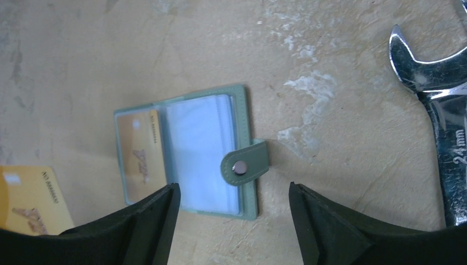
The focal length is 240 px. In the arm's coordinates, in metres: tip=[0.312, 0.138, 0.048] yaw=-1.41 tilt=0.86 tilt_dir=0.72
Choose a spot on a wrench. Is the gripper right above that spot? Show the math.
Wrench: at (441, 110)
Spot straight below the gripper: (262, 180)
Gap right in the picture ≈ 0.104 m
Gap up in the picture ≈ 0.049 m
Picture right, in the arm's axes = (cos(yaw), sin(yaw)) = (cos(-1.41), sin(-1.41)) = (0.160, -0.987)
Picture up, in the arm's axes = (-sin(yaw), cos(yaw)) = (0.987, 0.160)
Move = gap right · picture right + gap up · picture up = 0.104 · (0.160, -0.987) + 0.049 · (0.987, 0.160) = (0.065, -0.095) m
Target = tip + move = (0.312, 0.138) + (0.065, -0.095) = (0.377, 0.043) m
Length of the move = √(0.065² + (-0.095)²) = 0.115 m
Lined up (within 0.02 m)? 0.115 ≥ 0.02, so no
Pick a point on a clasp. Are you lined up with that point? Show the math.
Clasp: at (245, 166)
Spot straight below the gripper: (262, 180)
Gap right in the picture ≈ 0.004 m
Gap up in the picture ≈ 0.016 m
Picture right, in the arm's axes = (cos(yaw), sin(yaw)) = (cos(-1.41), sin(-1.41)) = (0.160, -0.987)
Picture up, in the arm's axes = (-sin(yaw), cos(yaw)) = (0.987, 0.160)
Move = gap right · picture right + gap up · picture up = 0.004 · (0.160, -0.987) + 0.016 · (0.987, 0.160) = (0.016, -0.001) m
Target = tip + move = (0.312, 0.138) + (0.016, -0.001) = (0.328, 0.137) m
Length of the move = √(0.016² + (-0.001)²) = 0.016 m
Lined up (within 0.02 m)? 0.016 < 0.02, so yes
